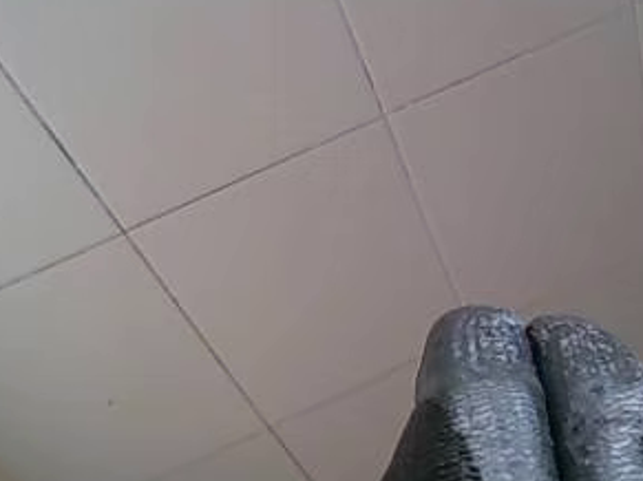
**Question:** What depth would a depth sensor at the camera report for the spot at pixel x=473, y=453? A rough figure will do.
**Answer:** 6 centimeters.

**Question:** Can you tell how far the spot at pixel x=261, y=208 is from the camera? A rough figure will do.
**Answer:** 64 centimeters.

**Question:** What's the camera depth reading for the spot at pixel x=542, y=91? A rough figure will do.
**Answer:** 63 centimeters.

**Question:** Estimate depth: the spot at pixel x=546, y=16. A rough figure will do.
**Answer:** 59 centimeters.

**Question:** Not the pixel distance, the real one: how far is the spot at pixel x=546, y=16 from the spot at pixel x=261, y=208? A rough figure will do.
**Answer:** 24 centimeters.

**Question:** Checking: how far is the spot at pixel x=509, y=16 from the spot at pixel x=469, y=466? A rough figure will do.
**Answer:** 56 centimeters.

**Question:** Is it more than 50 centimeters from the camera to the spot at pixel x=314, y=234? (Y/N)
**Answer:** Y.

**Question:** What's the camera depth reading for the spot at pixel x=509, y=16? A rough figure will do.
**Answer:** 58 centimeters.

